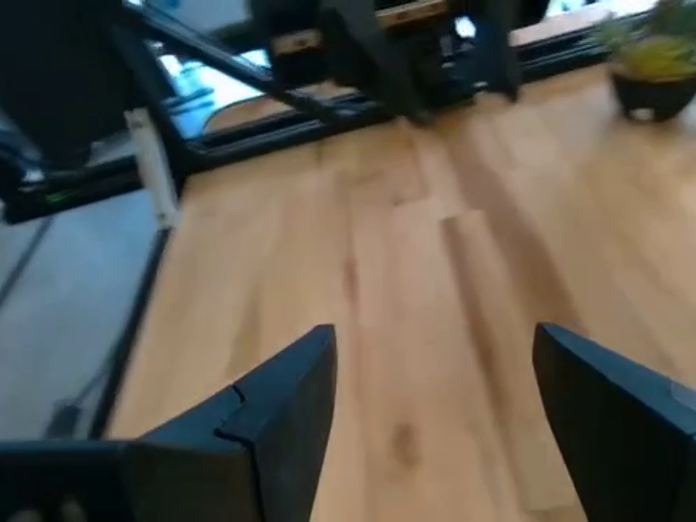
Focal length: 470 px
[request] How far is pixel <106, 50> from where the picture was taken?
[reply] As far as I can tell, pixel <106, 50> is 56 centimeters from the camera.
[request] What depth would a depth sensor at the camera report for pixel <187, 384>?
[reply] In this image, the depth of pixel <187, 384> is roughly 43 centimeters.
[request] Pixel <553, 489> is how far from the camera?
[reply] The distance from the camera to pixel <553, 489> is 28 centimeters.
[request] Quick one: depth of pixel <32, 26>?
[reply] Pixel <32, 26> is at a depth of 55 centimeters.
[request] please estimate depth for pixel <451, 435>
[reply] Pixel <451, 435> has a depth from the camera of 32 centimeters.
